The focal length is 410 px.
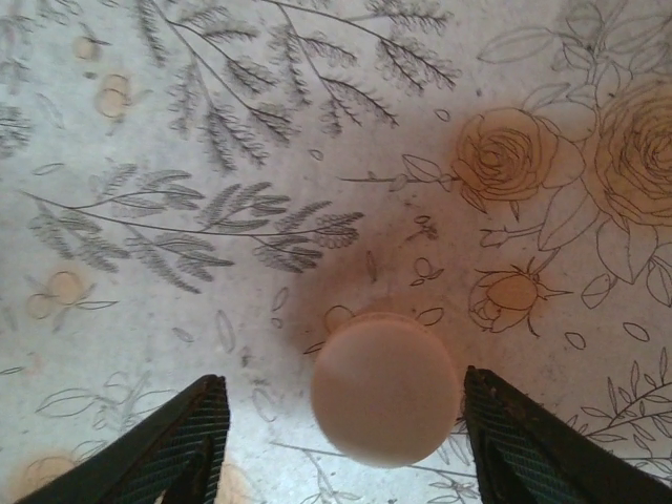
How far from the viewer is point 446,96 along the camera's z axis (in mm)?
115

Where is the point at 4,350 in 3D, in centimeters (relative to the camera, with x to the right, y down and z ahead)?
(-10.9, 3.1, 13.2)

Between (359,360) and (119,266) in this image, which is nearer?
(359,360)

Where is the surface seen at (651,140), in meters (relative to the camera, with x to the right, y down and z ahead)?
(0.084, -0.031, 0.108)

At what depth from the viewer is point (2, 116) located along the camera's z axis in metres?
0.133

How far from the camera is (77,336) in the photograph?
0.129 meters

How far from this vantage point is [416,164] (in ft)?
0.380

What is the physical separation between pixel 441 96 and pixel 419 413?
87 millimetres

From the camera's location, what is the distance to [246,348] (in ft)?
0.400

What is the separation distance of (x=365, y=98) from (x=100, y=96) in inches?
3.32

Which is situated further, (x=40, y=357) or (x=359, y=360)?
(x=40, y=357)

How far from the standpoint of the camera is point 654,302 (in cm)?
10.8

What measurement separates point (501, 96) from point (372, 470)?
11.2 cm

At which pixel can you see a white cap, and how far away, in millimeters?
(387, 392), 105 millimeters

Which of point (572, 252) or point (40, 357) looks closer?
point (572, 252)

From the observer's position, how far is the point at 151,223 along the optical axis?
0.126 m

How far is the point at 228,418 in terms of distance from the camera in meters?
0.097

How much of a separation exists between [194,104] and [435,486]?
133 mm
